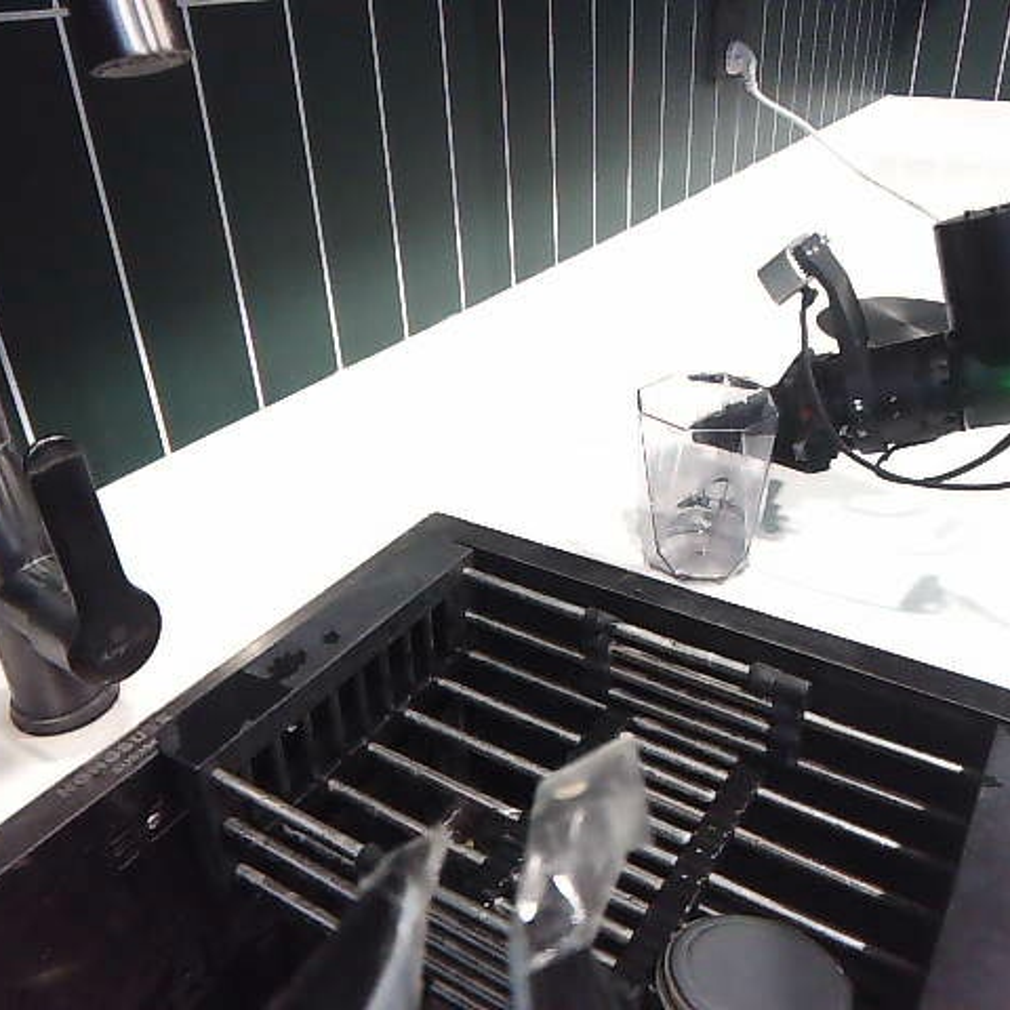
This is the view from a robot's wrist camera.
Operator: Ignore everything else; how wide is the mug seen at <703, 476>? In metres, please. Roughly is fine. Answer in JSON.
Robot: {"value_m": 0.07}
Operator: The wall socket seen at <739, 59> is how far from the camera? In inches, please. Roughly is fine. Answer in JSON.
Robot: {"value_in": 44}
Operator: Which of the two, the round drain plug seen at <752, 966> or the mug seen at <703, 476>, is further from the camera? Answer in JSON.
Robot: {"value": "mug"}
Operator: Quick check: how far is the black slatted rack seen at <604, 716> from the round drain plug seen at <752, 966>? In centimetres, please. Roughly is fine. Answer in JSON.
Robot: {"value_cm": 18}
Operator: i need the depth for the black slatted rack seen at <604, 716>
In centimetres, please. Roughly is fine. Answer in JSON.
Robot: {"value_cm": 55}
